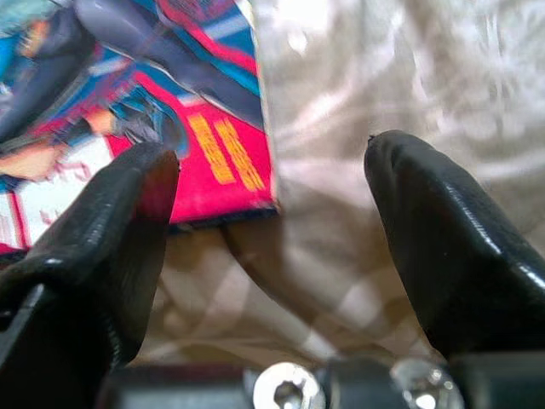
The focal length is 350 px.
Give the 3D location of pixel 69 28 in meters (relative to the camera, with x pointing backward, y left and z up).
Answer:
(-0.153, 0.091, 0.079)

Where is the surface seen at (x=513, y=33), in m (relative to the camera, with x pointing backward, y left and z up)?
(-0.118, -0.086, 0.059)

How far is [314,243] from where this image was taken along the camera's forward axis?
0.120 metres

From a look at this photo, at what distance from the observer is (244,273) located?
123mm

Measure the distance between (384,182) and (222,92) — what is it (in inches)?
2.95

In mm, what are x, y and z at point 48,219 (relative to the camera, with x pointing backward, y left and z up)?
(-125, 82, -6)

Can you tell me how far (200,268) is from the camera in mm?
121

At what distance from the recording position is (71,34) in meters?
0.152

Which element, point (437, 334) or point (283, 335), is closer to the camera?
point (437, 334)

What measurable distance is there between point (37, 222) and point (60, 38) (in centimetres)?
8.6

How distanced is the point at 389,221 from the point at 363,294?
4.5cm

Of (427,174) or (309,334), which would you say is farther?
(309,334)

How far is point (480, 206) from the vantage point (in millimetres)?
60

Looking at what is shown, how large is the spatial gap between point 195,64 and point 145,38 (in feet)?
0.092

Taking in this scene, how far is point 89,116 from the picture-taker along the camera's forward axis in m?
0.138

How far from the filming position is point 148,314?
74mm

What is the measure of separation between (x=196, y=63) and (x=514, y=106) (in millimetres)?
116

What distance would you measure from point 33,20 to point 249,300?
162 millimetres

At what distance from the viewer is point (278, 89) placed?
13.0 cm

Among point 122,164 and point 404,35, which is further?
point 404,35

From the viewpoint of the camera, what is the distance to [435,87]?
0.120 metres
